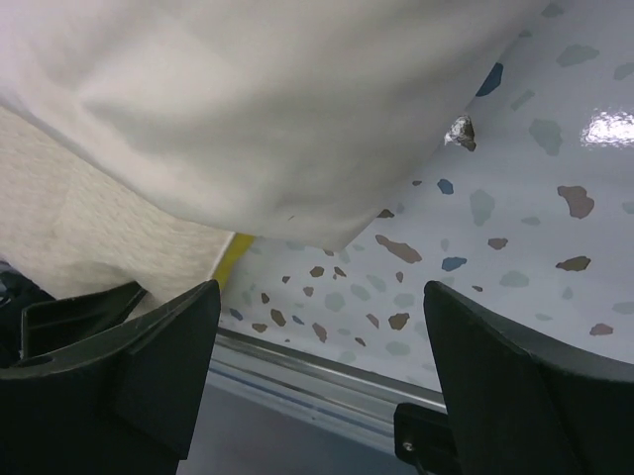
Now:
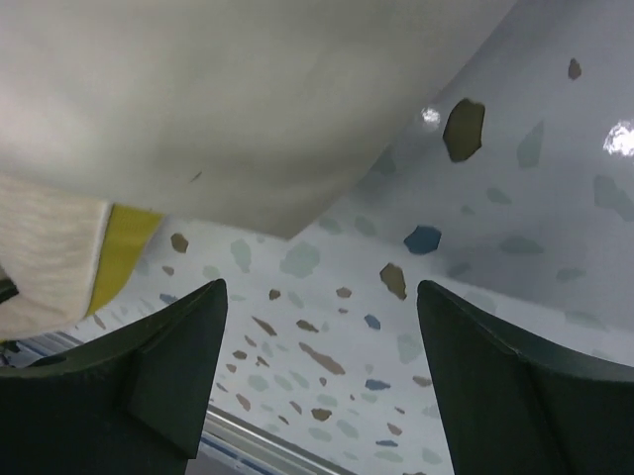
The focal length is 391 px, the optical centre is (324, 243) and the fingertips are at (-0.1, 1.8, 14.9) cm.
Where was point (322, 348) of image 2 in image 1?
[398, 237]
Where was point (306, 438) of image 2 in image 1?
[384, 359]
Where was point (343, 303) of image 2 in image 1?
[416, 176]
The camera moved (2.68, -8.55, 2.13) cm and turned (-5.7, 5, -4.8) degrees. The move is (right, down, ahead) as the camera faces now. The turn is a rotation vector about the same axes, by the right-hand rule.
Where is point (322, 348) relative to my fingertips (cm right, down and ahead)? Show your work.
In image 1: (398, 237)
Lens distortion: small
With the camera's turn undone = (398, 237) rotated by (5.7, -5, 4.8) degrees = (365, 203)
Shift in y = 203 - 348 = -145 px
Pixels from centre = 203 - 243 = -40 px
Depth = (focal length * move down - pixels from centre * move ahead) / shift = (391 * (-8.55) - (-40) * 2.13) / (-145) = (-3343.05 - (-85.2)) / (-145) = -3257.85 / (-145) = 22.5 cm
Right of the camera = (x - centre x) * depth / focal length = (322 - 324) * 22.5 / 391 = -0.1 cm
Down from the camera = (y - centre y) * depth / focal length = (348 - 243) * 22.5 / 391 = 6.0 cm
From the fingertips = (right, down, depth) - fingertips = (-0.1, 6.0, 22.5) - (-0.1, 1.8, 14.9) = (0.0, 4.2, 7.6) cm
Between the fingers? no
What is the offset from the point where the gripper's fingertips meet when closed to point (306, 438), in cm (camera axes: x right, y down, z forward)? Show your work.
In image 1: (384, 359)
Lens distortion: small
With the camera's turn undone = (384, 359) rotated by (5.7, -5, 4.8) degrees = (340, 320)
Shift in y = 320 - 438 = -118 px
Pixels from centre = 320 - 243 = 77 px
Depth = (focal length * move down - pixels from centre * move ahead) / shift = (391 * (-8.55) - 77 * 2.13) / (-118) = (-3343.05 - 164.01) / (-118) = -3507.06 / (-118) = 29.7 cm
Right of the camera ~ -1.4 cm
Down from the camera ~ 15.0 cm
From the fingertips = (right, down, depth) - fingertips = (-1.4, 15.0, 29.7) - (-0.1, 1.8, 14.9) = (-1.3, 13.2, 14.8) cm
Between the fingers? no
